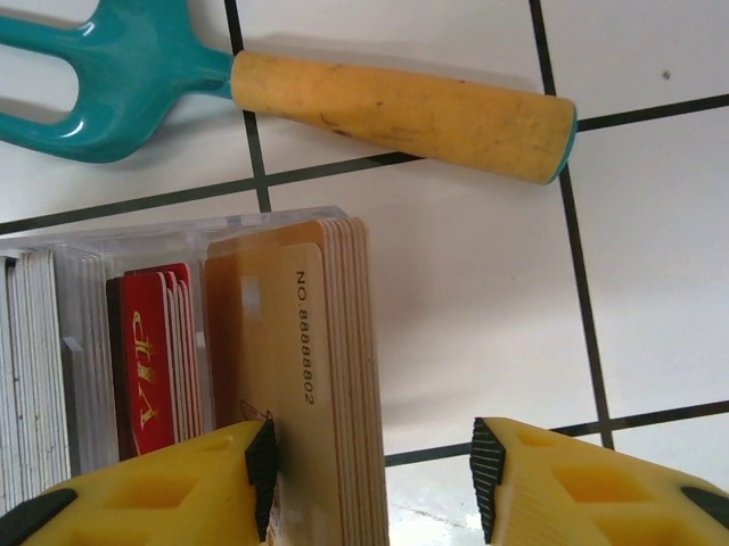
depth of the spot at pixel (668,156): 14.7 cm.
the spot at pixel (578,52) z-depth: 14.7 cm.
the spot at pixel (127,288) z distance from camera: 10.3 cm.
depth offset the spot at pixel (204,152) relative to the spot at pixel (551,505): 9.2 cm.
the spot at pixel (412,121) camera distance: 12.8 cm.
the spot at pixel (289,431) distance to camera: 8.9 cm.
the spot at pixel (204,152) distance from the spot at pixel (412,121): 7.1 cm.
